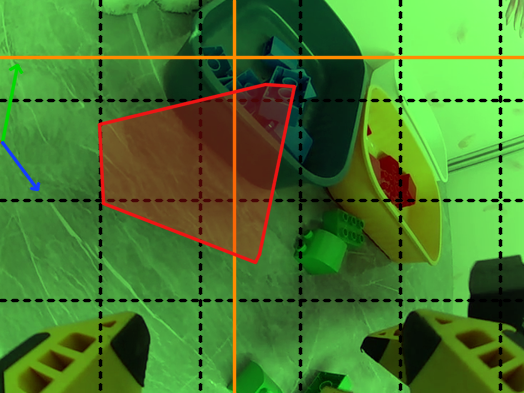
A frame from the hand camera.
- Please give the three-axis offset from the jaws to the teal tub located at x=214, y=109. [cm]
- 4.0 centimetres to the left; 4.3 centimetres up; 12.3 centimetres forward
